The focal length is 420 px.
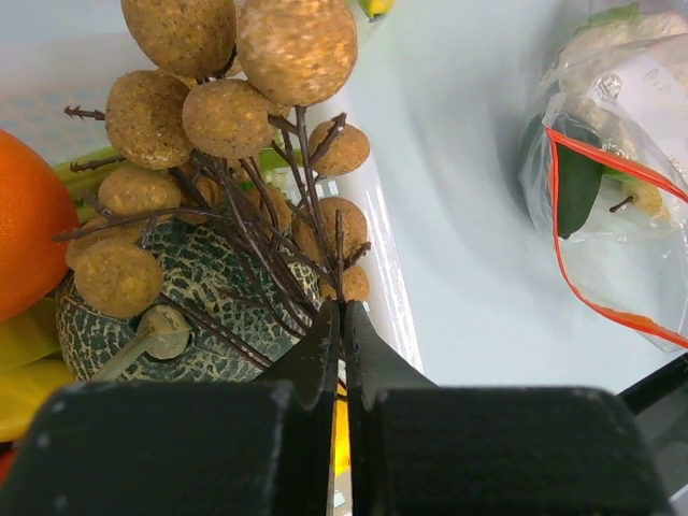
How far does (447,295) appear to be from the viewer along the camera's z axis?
13.30 inches

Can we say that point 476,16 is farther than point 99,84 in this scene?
Yes

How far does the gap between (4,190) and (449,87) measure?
28.7cm

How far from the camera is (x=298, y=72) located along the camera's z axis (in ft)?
0.35

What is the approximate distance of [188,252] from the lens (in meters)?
0.16

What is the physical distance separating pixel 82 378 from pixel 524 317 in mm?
333

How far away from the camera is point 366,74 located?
296 millimetres

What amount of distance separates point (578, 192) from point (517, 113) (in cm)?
8.2

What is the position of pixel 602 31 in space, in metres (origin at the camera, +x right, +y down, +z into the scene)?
(0.196, -0.172, 0.316)

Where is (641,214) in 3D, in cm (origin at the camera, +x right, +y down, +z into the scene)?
(25.5, -3.6, 35.8)

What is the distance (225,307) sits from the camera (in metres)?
0.16

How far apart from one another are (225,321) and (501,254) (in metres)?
0.26

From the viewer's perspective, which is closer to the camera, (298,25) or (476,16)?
(298,25)

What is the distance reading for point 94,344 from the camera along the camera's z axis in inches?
6.22

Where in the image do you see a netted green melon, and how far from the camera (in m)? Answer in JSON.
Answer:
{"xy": [220, 272], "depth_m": 0.160}

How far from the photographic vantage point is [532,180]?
1.068ft

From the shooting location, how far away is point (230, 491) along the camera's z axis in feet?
0.10

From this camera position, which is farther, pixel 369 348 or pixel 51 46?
pixel 51 46
